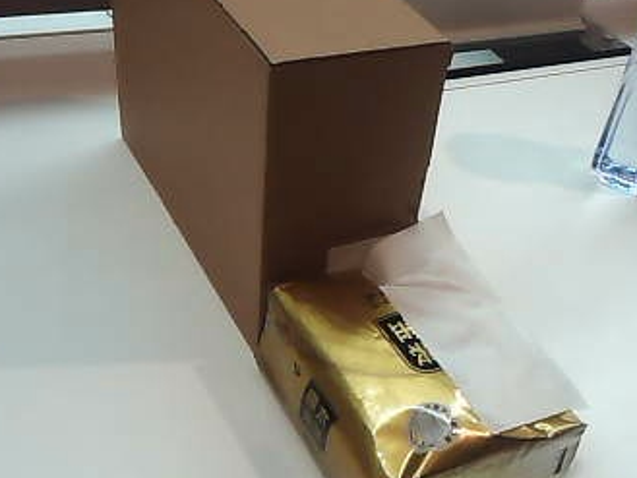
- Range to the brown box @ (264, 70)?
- Depth: 37.2 cm.
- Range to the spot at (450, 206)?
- Depth: 60.9 cm.
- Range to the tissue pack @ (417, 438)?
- Depth: 36.0 cm.
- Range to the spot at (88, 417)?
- Depth: 42.7 cm.
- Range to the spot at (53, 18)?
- Depth: 74.4 cm.
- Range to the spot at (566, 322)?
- Depth: 52.2 cm.
